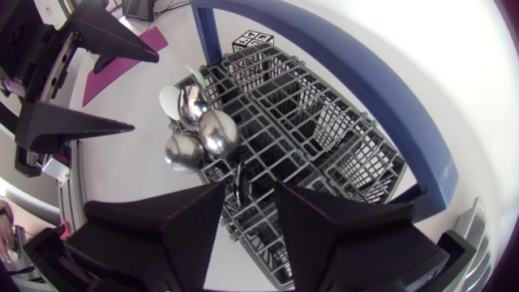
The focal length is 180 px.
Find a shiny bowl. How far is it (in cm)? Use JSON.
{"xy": [184, 148], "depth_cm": 11.5}
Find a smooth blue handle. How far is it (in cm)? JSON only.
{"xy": [375, 84], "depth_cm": 4.4}
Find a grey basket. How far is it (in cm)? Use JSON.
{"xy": [349, 150], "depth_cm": 13.2}
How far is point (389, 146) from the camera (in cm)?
12.9
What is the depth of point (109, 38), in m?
0.088
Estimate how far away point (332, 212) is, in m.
0.063
